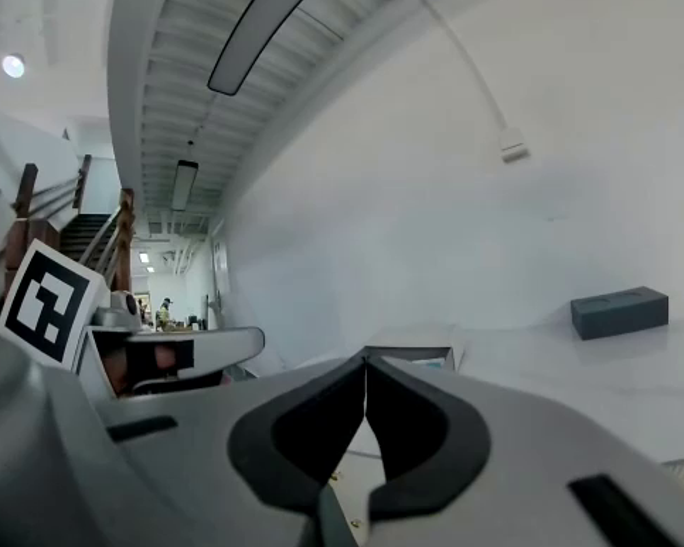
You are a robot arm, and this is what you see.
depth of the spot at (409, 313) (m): 0.85
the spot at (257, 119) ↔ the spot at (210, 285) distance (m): 2.87
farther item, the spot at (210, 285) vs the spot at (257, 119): spot at (210, 285)
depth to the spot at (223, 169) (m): 2.33
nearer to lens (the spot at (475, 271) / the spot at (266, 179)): spot at (475, 271)
